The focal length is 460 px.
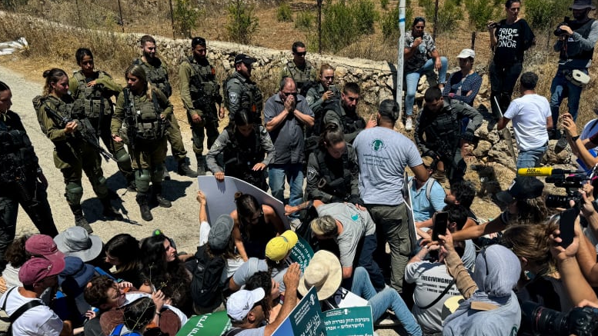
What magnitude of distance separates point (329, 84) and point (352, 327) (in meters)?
3.72

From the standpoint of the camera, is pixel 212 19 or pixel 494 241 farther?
pixel 212 19

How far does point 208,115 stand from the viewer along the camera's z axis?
7.01m

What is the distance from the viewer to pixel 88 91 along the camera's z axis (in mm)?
5691

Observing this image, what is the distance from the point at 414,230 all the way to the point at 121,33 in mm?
11429

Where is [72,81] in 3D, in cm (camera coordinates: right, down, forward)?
(-284, -108, 569)

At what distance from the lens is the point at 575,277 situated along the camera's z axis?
2.80 m

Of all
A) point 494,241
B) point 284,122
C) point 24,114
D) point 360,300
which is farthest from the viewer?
point 24,114

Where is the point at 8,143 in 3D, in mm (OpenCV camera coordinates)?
(-2872, -243, 4454)

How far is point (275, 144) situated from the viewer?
5.44 metres

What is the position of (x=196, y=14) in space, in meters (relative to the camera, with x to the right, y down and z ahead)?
(-2.90, -4.33, 12.93)

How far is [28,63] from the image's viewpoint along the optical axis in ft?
38.9

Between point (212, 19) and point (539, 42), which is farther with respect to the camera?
point (212, 19)

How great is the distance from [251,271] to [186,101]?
12.4 feet

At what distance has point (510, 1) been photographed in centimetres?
680

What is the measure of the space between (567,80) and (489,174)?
5.77 ft

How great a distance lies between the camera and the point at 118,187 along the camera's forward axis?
6799 millimetres

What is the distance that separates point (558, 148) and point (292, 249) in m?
5.35

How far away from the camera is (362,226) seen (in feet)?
13.2

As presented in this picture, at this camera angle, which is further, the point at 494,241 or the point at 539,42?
the point at 539,42

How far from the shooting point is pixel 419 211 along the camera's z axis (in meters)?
4.72

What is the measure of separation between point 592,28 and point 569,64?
0.55 m

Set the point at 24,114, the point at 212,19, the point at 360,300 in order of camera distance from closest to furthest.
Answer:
the point at 360,300
the point at 24,114
the point at 212,19
